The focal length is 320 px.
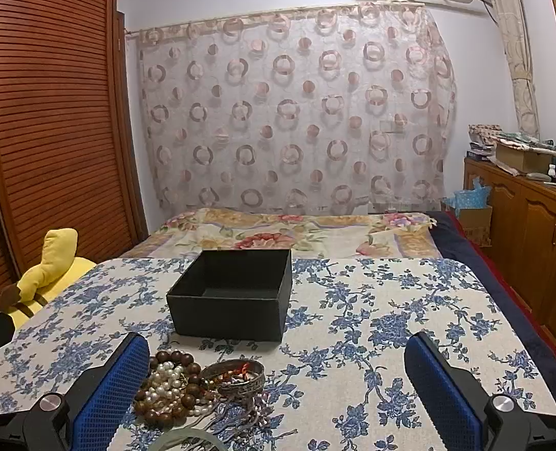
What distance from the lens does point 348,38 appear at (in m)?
1.884

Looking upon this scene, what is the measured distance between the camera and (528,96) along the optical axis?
145.9 centimetres

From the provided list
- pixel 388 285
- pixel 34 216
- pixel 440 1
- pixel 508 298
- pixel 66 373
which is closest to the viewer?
pixel 66 373

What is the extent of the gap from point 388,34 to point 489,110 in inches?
36.55

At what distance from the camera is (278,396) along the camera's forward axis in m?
0.256

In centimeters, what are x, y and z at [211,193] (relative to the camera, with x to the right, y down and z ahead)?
(-50.3, -24.7, 236.4)

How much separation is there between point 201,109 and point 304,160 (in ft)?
2.749

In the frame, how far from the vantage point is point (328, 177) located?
7.315 ft

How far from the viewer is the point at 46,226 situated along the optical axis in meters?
0.878

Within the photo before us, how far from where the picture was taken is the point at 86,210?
1.113m

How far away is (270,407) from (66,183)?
1135 millimetres

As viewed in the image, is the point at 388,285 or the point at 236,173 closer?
the point at 388,285

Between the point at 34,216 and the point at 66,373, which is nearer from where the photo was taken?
the point at 66,373

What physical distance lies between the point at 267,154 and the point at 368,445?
2.148 metres

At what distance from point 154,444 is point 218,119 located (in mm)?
2220

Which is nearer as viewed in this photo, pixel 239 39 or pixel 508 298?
pixel 508 298

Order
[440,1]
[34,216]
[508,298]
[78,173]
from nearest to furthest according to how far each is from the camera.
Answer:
[508,298] → [34,216] → [78,173] → [440,1]

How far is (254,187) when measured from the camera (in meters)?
2.313

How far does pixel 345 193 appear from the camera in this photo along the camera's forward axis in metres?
2.249

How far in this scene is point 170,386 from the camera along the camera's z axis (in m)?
0.250

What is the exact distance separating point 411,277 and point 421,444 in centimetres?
28.0

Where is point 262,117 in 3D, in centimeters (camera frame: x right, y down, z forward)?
(-10.6, -76.5, 214.7)

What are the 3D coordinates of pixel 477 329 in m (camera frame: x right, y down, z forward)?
(0.237, 0.118, 0.305)
